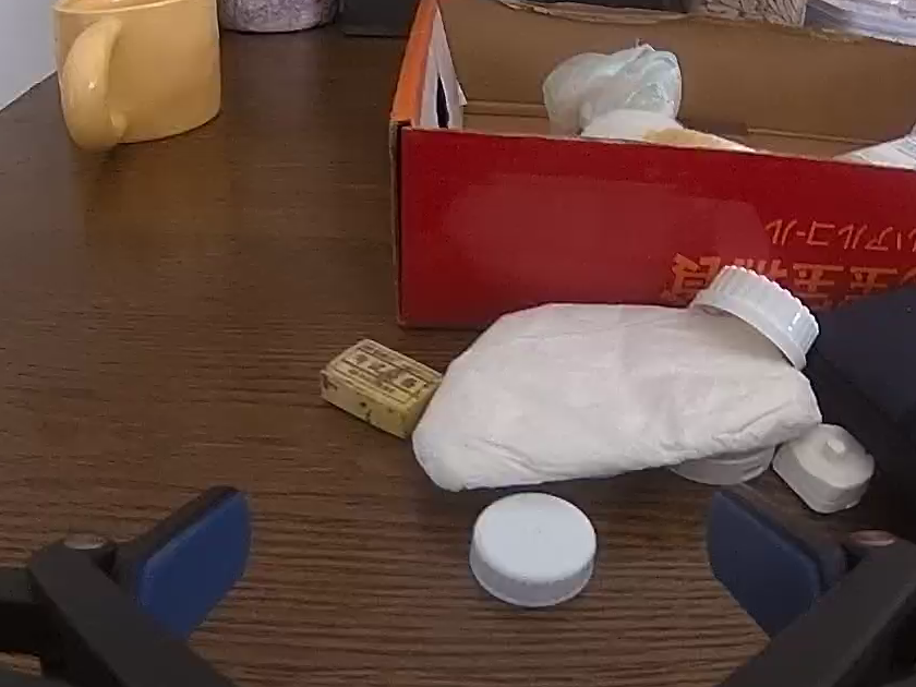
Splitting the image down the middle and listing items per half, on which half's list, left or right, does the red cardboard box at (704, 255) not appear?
left
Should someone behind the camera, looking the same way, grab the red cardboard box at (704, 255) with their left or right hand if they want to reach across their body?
left
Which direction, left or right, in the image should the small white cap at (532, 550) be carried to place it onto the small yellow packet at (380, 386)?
left
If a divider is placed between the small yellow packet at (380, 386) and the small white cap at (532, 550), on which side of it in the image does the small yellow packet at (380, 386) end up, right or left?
left
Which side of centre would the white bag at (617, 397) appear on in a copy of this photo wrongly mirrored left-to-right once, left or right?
left
